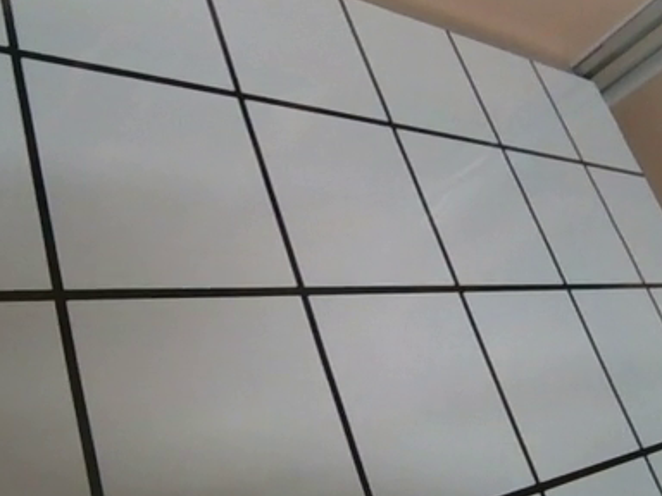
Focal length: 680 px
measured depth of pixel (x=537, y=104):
20.4 inches
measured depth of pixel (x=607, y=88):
25.5 inches
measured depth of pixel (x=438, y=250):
13.8 inches
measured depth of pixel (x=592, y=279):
17.1 inches
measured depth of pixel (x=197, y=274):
9.8 inches
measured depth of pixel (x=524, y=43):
23.1 inches
